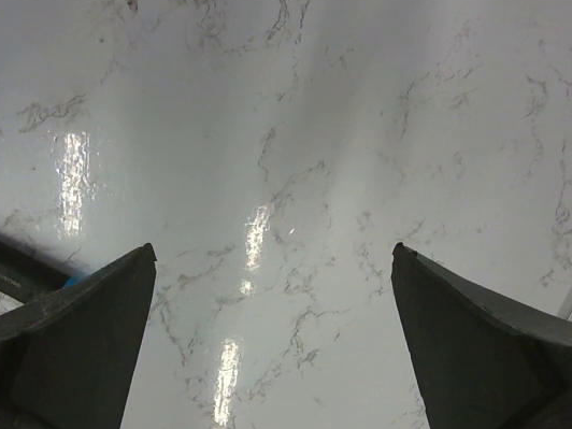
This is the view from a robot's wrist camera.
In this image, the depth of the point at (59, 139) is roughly 214 millimeters.
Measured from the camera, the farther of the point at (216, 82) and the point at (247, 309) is the point at (247, 309).
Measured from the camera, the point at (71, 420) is 91 millimeters away.
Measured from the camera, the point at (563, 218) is 244 millimeters away.
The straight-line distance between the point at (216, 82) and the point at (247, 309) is 135 millimeters.
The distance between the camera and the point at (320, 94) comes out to 211 millimeters.
